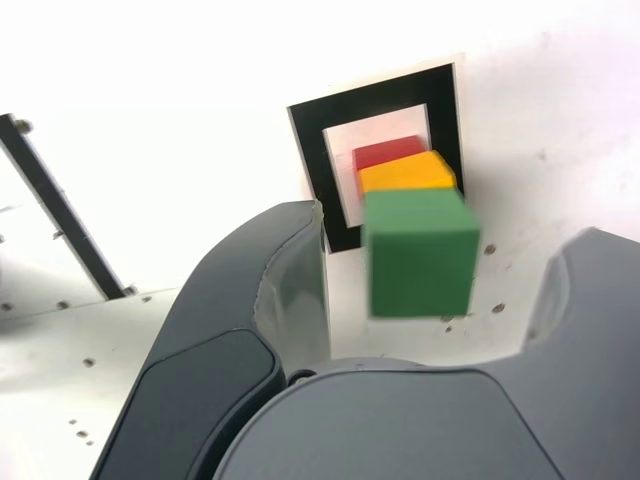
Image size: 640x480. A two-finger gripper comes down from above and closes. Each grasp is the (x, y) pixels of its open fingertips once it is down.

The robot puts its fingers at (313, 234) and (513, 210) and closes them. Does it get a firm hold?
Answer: Yes

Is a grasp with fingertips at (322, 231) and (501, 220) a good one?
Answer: Yes

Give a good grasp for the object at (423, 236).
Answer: [[339, 240], [481, 233]]

